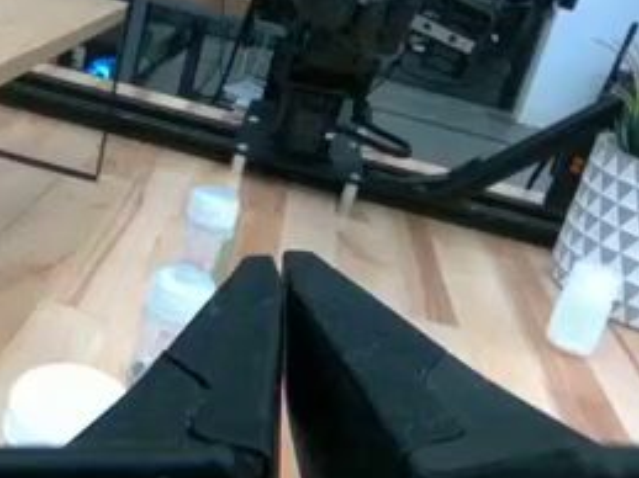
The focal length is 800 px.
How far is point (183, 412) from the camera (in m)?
0.063
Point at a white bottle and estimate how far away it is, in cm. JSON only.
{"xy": [593, 289], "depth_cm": 55.3}
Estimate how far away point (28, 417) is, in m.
0.243
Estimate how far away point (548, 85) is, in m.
4.350
